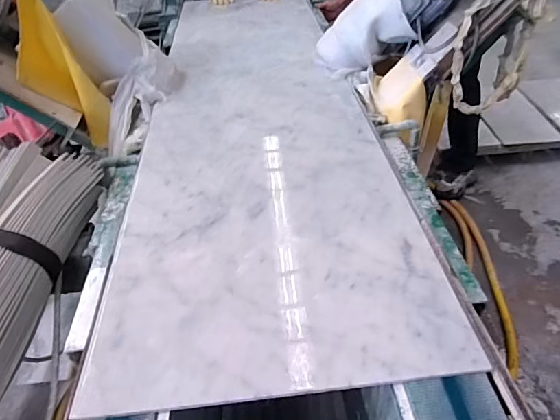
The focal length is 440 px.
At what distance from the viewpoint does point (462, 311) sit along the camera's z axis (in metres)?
0.679

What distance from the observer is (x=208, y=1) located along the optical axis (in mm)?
1954

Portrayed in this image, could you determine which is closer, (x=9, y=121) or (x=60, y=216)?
(x=60, y=216)

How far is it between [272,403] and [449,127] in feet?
4.606

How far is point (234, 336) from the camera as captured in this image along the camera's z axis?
0.678m

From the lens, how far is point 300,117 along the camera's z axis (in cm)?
117.1

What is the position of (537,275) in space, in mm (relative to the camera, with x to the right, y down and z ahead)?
(954, 244, 1603)

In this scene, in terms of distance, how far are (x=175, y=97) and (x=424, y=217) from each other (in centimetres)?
78.6

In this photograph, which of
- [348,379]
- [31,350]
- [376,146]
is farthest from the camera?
[31,350]

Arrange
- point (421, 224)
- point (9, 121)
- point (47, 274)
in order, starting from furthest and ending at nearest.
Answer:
point (9, 121) > point (47, 274) > point (421, 224)

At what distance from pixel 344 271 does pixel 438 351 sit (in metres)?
0.203

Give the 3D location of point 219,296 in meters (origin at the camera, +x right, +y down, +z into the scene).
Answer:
(-0.103, 0.147, 0.740)

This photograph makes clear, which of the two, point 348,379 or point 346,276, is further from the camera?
point 346,276

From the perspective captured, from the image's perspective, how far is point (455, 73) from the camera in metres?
1.144

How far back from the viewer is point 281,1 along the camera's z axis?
1893 mm

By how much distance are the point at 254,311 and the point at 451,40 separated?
86.7 cm

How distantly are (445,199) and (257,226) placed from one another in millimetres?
1334

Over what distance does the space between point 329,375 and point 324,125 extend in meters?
0.683

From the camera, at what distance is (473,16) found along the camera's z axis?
109.3cm

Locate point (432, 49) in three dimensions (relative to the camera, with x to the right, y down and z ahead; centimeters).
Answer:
(41.0, -43.1, 117.1)

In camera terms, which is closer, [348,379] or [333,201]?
[348,379]

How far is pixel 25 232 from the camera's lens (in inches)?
35.38

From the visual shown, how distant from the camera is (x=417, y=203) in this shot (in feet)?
2.873
